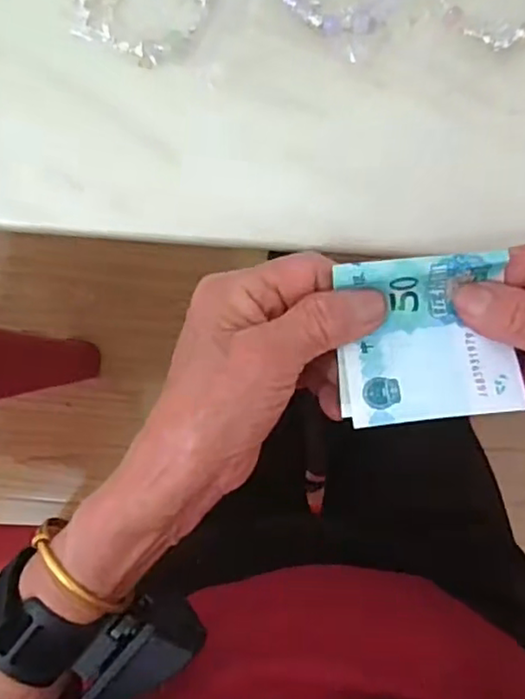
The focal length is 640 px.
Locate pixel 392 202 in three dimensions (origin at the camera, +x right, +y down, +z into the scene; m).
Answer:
(0.065, -0.074, 0.317)

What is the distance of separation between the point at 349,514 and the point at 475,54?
0.362 m

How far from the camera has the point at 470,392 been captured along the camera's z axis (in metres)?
0.251

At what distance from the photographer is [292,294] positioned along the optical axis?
0.864 feet

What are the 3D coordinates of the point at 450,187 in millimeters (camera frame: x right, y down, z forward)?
(93, -81, 313)

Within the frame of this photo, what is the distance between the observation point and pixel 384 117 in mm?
314

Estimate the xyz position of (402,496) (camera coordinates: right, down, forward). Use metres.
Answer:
(0.113, 0.118, 0.511)

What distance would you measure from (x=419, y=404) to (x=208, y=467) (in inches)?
3.42

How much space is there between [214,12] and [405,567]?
40.8 centimetres

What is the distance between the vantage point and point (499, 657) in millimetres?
356

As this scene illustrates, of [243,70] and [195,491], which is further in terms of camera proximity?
[243,70]

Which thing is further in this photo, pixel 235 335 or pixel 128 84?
pixel 128 84

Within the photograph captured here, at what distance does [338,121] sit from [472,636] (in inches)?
11.58

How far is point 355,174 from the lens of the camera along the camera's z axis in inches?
12.47

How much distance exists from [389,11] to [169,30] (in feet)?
0.363

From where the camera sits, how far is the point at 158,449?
249 mm

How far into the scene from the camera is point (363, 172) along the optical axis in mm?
317

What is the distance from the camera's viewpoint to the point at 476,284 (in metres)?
0.261

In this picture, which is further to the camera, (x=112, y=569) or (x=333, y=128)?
(x=333, y=128)

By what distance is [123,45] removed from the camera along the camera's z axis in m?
0.316

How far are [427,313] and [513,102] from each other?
129mm
